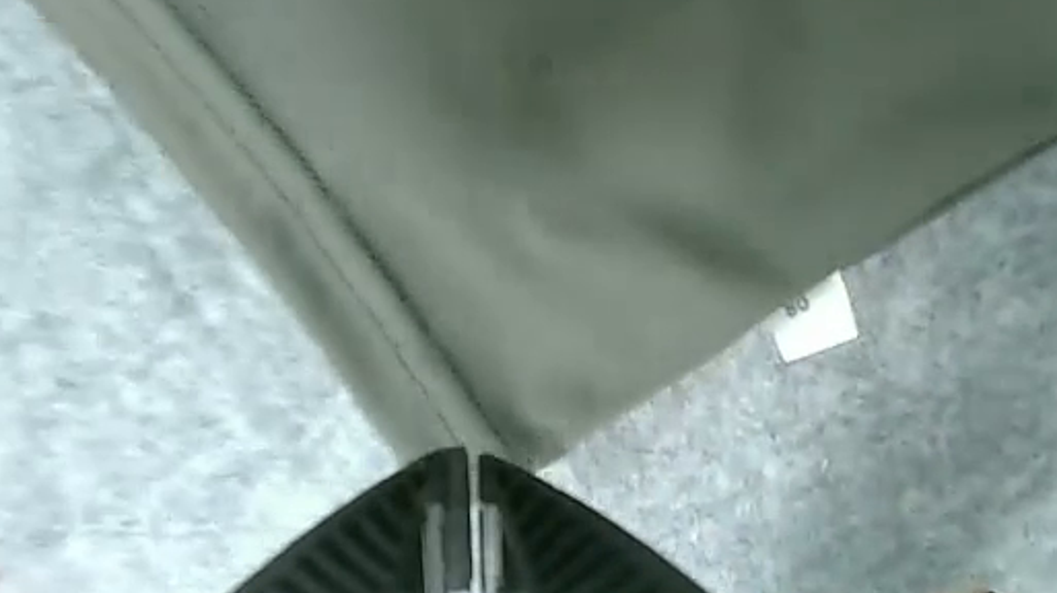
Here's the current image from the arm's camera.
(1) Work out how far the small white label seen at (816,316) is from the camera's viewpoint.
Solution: Approximately 19 cm
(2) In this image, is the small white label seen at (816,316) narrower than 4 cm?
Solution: Yes
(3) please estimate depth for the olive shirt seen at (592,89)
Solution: Approximately 16 cm
